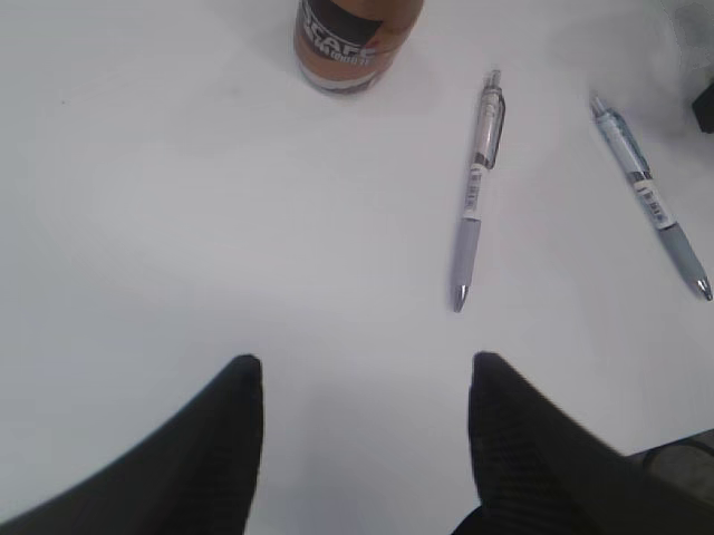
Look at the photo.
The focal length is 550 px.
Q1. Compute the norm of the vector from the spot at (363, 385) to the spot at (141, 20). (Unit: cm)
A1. Best guess: 22.3cm.

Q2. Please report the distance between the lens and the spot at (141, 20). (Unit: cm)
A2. Close to 28.6cm.

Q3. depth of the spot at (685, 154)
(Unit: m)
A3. 0.347m.

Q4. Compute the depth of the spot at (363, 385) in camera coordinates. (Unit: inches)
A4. Depth: 11.6in.

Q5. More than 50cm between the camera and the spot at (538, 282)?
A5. no

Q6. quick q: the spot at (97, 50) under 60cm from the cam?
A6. yes

